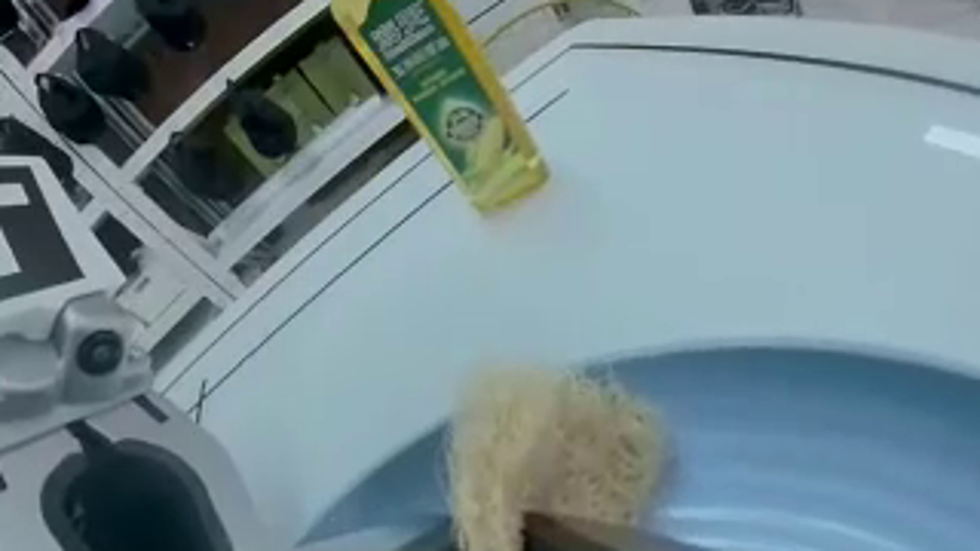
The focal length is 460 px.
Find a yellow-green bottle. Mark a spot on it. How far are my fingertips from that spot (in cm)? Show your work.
Where the fingertips would meet: pixel (470, 505), depth ≈ 10.7 cm
Yellow-green bottle: pixel (396, 16), depth ≈ 18.9 cm
Ahead = object depth − fingertip depth = 18.9 − 10.7 = 8.2 cm
Right of the fingertips ≈ -3.9 cm
Down from the fingertips ≈ -17.6 cm
Total distance = √(ahead² + right² + down²) = √(8.2² + (-3.9)² + (-17.6)²) = 19.8 cm
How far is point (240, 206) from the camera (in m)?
1.579
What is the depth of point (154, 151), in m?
1.217
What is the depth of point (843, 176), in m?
0.150
